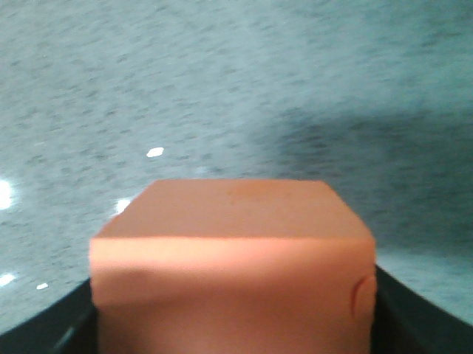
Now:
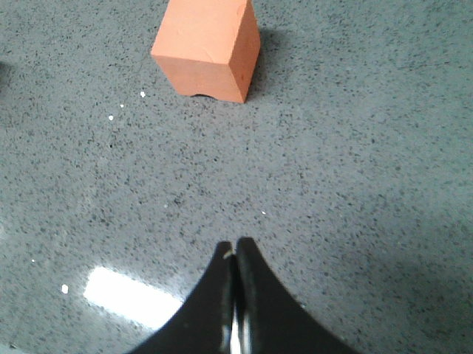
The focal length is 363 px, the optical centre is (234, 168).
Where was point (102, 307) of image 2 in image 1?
out of view
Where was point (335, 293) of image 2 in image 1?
out of view
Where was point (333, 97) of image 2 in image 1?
hidden
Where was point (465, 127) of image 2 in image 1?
out of view
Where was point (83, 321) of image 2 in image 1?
out of view
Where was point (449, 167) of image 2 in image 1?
out of view
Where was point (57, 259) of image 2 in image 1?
out of view
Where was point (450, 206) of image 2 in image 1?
out of view
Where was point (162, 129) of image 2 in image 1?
hidden
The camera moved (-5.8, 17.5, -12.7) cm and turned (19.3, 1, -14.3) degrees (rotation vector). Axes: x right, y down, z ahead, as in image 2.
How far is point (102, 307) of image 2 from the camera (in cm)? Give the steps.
Same point in image 1: out of view, so can't triangulate
Depth by eye ≈ 27.7 cm
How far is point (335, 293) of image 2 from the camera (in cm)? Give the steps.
Same point in image 1: out of view, so can't triangulate
Depth by eye ≈ 24.9 cm
